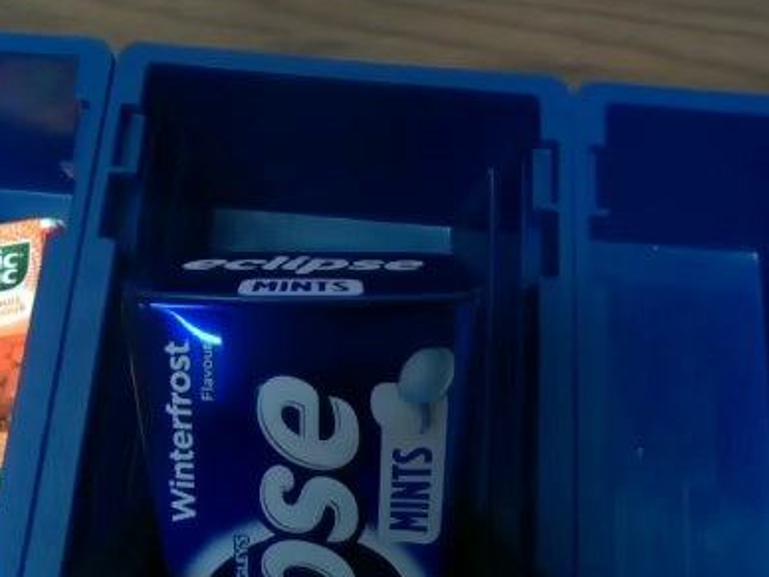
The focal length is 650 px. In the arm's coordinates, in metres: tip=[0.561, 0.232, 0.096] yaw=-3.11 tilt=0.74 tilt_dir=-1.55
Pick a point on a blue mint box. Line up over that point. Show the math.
Blue mint box: at (310, 462)
Spot straight below the gripper: (325, 489)
Error right in the picture ≈ -0.002 m
Error up in the picture ≈ 0.005 m
Picture right, in the arm's axes = (cos(yaw), sin(yaw)) = (cos(-3.11), sin(-3.11)) = (-1.000, -0.032)
Picture up, in the arm's axes = (-sin(yaw), cos(yaw)) = (0.032, -1.000)
Move = error right × picture right + error up × picture up = -0.002 × (-1.000, -0.032) + 0.005 × (0.032, -1.000) = (0.002, -0.005) m
New position = tip + move = (0.561, 0.232) + (0.002, -0.005) = (0.563, 0.227) m
Distance to move = √(0.002² + (-0.005)²) = 0.005 m
Lined up before the move (within 0.02 m)? 0.005 < 0.02, so yes
